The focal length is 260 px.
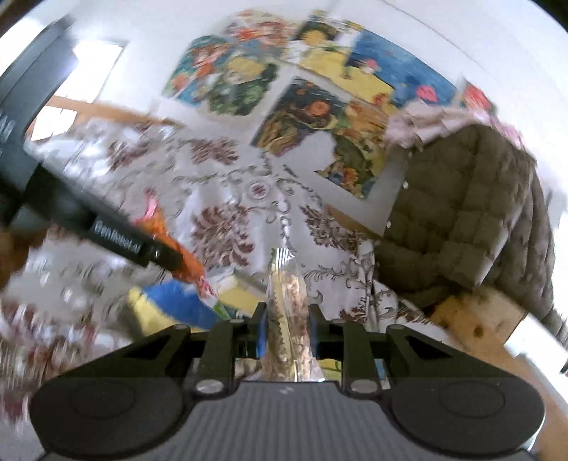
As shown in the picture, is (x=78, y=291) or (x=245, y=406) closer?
(x=245, y=406)

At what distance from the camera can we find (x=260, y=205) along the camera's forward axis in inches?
25.25

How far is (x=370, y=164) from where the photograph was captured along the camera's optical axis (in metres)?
1.02

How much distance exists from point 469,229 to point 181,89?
1.28 metres

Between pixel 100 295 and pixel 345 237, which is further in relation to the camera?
pixel 345 237

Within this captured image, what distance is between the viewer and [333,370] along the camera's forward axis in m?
0.36

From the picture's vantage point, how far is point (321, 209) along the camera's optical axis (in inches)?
30.67

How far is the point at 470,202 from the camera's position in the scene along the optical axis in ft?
1.80

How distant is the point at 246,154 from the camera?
763 millimetres

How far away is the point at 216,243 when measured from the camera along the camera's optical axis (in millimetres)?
533

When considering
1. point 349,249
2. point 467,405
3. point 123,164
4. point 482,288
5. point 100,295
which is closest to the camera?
point 467,405

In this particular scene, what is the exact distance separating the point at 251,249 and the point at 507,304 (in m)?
0.57

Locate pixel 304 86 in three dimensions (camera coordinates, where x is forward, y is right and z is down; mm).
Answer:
(973, 71, -681)

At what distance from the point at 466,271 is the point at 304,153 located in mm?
786

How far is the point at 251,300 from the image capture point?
0.47 meters

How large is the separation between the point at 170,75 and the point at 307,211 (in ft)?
3.37

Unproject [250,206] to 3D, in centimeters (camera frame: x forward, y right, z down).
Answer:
(62.7, -8.9, -9.8)
